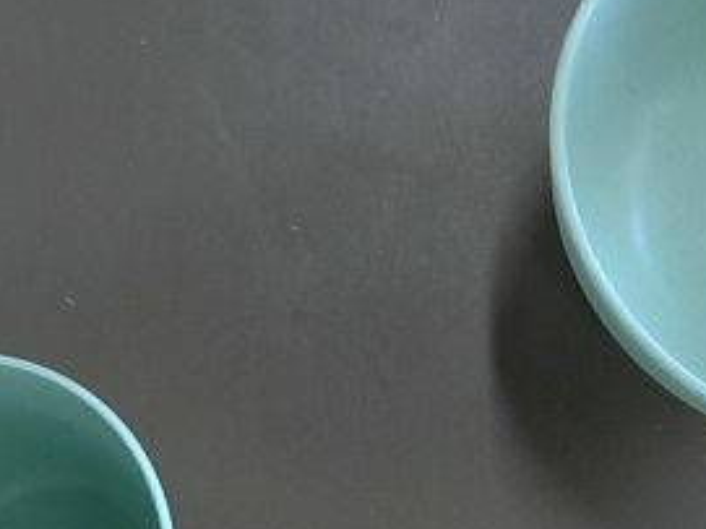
From the surface at <131, 142> to the surface at <384, 269> it is 73 mm.
The camera sees the surface at <384, 269> at a depth of 306 mm.
Straight-line distance, the surface at <514, 493> to the surface at <621, 272>: 59 mm.
Measured in 3D, the distance from the surface at <321, 418> to the surface at <42, 353> is 72 mm.
The surface at <514, 493> has a depth from the camera of 292 mm.
In camera coordinates, the surface at <42, 353> has a depth of 299 mm.
The camera depth at the surface at <621, 272> is 289 mm.
